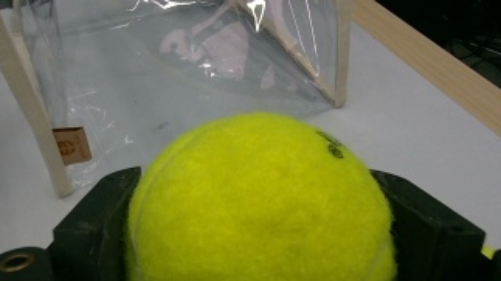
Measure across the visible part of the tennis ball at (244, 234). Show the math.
Real span ≈ 5.8 cm
Opposite edges: (126, 234), (388, 234)
Span in pixels = 388 - 126 = 262 px
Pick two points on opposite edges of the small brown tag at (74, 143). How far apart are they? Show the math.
Real span ≈ 1.8 cm
Opposite edges: (59, 148), (87, 140)
Span in pixels = sqrt((87 - 59)^2 + (148 - 140)^2) = 29 px
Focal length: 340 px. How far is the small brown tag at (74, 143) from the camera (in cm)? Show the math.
Depth = focal length * real span / span in pixels = 340 * 1.8 / 29 = 21.1 cm
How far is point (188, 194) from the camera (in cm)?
7.0
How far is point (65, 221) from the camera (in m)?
0.07
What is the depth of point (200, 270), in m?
0.07
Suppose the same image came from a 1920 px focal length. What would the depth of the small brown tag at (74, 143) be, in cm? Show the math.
Depth = focal length * real span / span in pixels = 1920 * 1.8 / 29 = 119.2 cm
